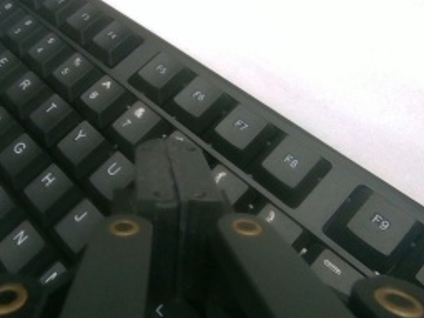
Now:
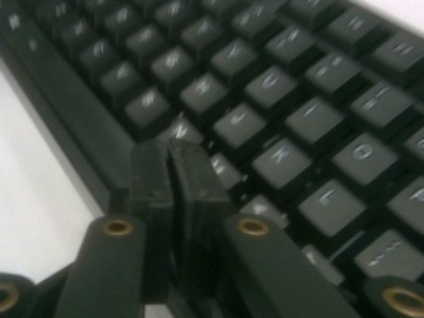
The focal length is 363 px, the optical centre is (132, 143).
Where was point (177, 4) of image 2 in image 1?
[28, 77]
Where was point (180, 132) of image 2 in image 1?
[22, 237]
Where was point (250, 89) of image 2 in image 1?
[95, 177]
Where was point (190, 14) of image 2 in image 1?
[40, 90]
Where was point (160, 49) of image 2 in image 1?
[7, 135]
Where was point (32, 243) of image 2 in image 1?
out of view
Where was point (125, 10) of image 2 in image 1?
out of view
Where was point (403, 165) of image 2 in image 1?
hidden
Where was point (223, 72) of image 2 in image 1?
[69, 160]
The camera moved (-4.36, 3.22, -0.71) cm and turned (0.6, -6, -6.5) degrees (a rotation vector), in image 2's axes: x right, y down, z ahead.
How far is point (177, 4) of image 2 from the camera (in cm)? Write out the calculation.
Match in image 1: (28, 77)
Lens distortion: small
Without the rotation = (28, 77) rotated by (-0.6, 6, 6.5) degrees = (76, 73)
Parallax in x = 76 − 177 = -101 px
Pixels from centre = 76 − 132 = -56 px
Depth = (focal length × move right − pixels from centre × move ahead) / parallax = (363 × (-4.36) − (-56) × (-0.71)) / (-101) = (-1582.68 − 39.76) / (-101) = -1622.44 / (-101) = 16.1 cm
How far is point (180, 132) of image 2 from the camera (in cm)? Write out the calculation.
Match in image 1: (22, 237)
Lens distortion: small
Without the rotation = (22, 237) rotated by (-0.6, 6, 6.5) degrees = (52, 228)
Parallax in x = 52 − 180 = -128 px
Pixels from centre = 52 − 132 = -80 px
Depth = (focal length × move right − pixels from centre × move ahead) / parallax = (363 × (-4.36) − (-80) × (-0.71)) / (-128) = (-1582.68 − 56.8) / (-128) = -1639.48 / (-128) = 12.8 cm
